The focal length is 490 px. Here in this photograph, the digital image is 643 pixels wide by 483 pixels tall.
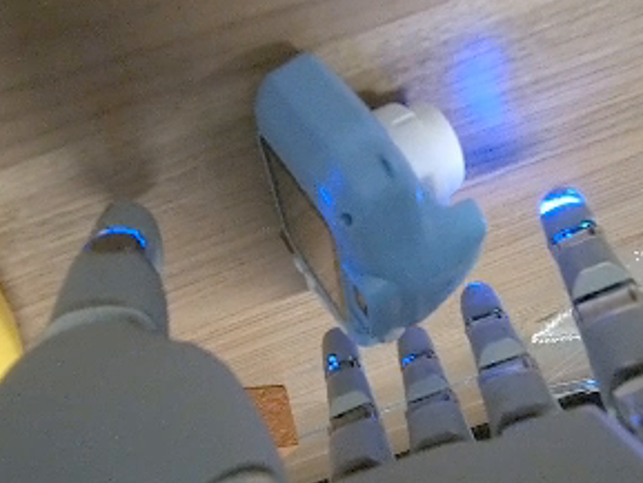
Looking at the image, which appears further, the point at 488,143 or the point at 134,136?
the point at 488,143

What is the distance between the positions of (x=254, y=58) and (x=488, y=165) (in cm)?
10.5

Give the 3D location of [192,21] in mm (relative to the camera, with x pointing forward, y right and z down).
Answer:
(123, -31, -46)

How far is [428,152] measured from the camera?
14.0 cm

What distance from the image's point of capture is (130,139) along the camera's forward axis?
142mm

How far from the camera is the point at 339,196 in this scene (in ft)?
0.37

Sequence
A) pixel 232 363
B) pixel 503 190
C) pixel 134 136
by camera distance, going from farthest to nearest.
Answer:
pixel 232 363 → pixel 503 190 → pixel 134 136

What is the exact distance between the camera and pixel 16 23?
0.367 feet

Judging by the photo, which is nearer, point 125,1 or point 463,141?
point 125,1

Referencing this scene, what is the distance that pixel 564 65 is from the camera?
0.557 ft

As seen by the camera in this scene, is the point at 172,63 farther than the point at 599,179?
No

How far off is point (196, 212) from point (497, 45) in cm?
10.5

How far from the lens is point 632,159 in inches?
8.84

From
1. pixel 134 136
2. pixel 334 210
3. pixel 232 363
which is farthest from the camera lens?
pixel 232 363

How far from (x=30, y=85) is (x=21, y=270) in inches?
2.78

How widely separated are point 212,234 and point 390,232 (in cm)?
8.7

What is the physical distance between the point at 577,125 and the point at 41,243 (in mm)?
195

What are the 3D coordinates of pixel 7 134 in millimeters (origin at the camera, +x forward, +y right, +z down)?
(130, -81, -24)

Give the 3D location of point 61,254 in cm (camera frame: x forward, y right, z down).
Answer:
(16.8, -9.0, 0.5)

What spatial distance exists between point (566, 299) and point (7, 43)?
333 mm

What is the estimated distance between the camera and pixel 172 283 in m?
0.20

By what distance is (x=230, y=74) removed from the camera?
13.6 centimetres

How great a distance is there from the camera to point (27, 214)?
151 millimetres
